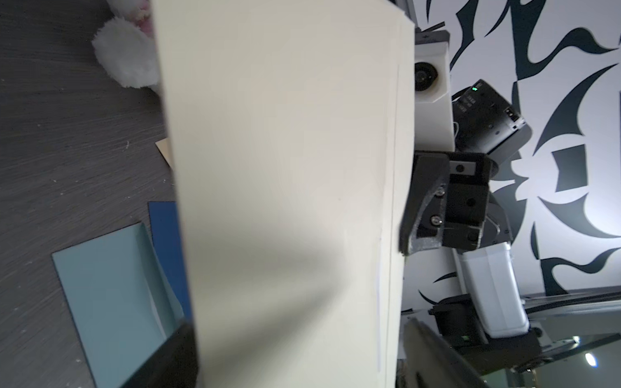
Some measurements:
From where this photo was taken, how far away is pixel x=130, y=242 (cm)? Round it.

approximately 35 centimetres

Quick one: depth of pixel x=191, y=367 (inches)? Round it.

approximately 4 inches

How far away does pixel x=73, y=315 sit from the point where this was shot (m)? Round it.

approximately 0.27 metres

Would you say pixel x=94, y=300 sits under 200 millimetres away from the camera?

no

